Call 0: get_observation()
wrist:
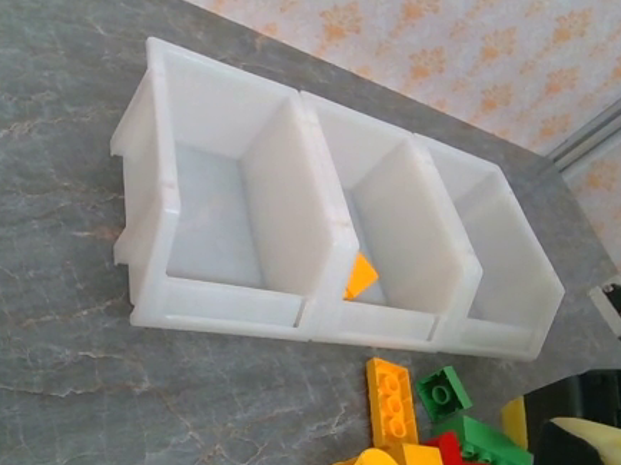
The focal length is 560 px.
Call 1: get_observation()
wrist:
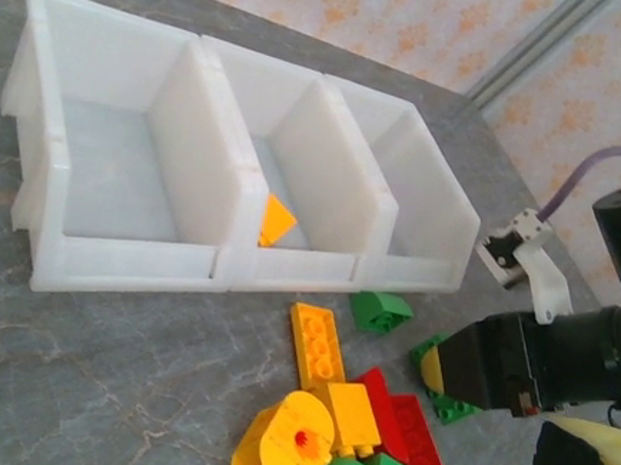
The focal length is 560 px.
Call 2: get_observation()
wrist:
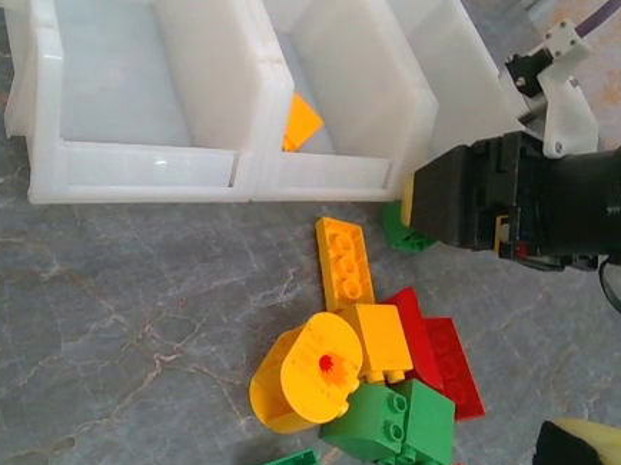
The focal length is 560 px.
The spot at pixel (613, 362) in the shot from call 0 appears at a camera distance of 65.2 centimeters.
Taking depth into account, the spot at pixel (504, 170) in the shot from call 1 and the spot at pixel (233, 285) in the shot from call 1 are 59.5 centimeters apart.
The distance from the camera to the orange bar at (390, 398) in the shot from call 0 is 39.4 centimeters.
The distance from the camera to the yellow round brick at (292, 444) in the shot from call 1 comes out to 30.7 centimeters.
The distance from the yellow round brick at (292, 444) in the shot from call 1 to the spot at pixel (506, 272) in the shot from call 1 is 19.7 centimeters.
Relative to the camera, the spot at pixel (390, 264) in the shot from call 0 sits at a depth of 47.6 centimeters.
